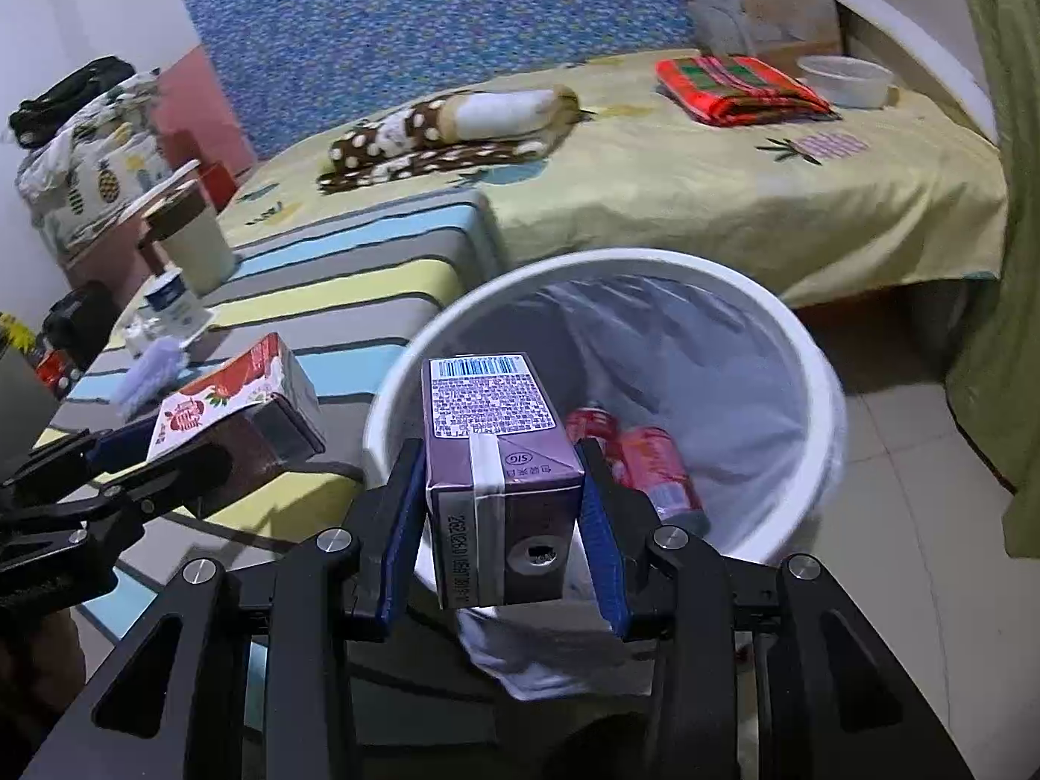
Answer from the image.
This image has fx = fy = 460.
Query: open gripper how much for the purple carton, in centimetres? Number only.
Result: 3.6
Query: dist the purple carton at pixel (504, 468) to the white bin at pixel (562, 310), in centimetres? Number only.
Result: 22.9
